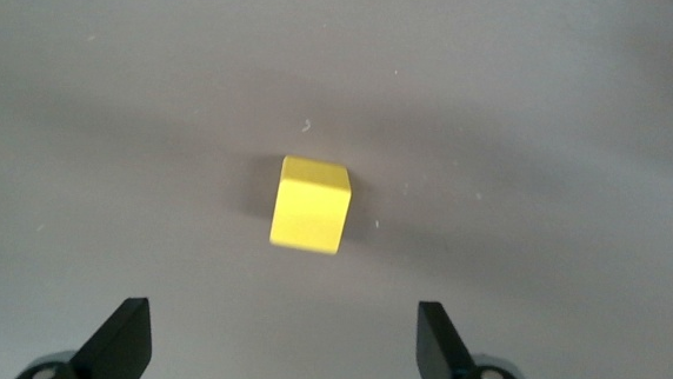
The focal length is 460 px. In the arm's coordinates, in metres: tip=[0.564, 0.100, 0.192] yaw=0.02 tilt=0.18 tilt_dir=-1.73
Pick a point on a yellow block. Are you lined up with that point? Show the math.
Yellow block: at (313, 197)
Going straight down, the gripper lands at: (309, 150)
Error right in the image ≈ 0.005 m
Error up in the image ≈ -0.017 m
Image right, in the arm's axes = (cos(yaw), sin(yaw)) = (cos(0.02), sin(0.02)) = (1.000, 0.020)
Image up, in the arm's axes = (-sin(yaw), cos(yaw)) = (-0.020, 1.000)
Move = error right × image right + error up × image up = 0.005 × (1.000, 0.020) + (-0.017) × (-0.020, 1.000) = (0.005, -0.017) m
Goal = tip + move = (0.564, 0.100) + (0.005, -0.017) = (0.569, 0.083) m
Distance to move = √(0.005² + (-0.017)²) = 0.018 m
Lined up (within 0.02 m)? 0.018 < 0.02, so yes
